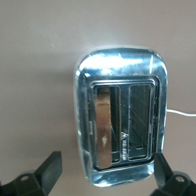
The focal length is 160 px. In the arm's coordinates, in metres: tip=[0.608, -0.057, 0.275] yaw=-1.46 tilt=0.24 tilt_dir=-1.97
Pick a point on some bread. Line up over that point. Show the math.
Bread: pixel (103, 126)
Spot straight below the gripper: (102, 130)
Gap right in the picture ≈ 0.001 m
Gap up in the picture ≈ 0.006 m
Picture right, in the arm's axes = (cos(yaw), sin(yaw)) = (cos(-1.46), sin(-1.46)) = (0.111, -0.994)
Picture up, in the arm's axes = (-sin(yaw), cos(yaw)) = (0.994, 0.111)
Move = gap right × picture right + gap up × picture up = 0.001 × (0.111, -0.994) + 0.006 × (0.994, 0.111) = (0.006, 0.000) m
Target = tip + move = (0.608, -0.057) + (0.006, 0.000) = (0.614, -0.057) m
Distance to move = √(0.006² + 0.000²) = 0.006 m
Lined up before the move (within 0.02 m)? 0.006 < 0.02, so yes
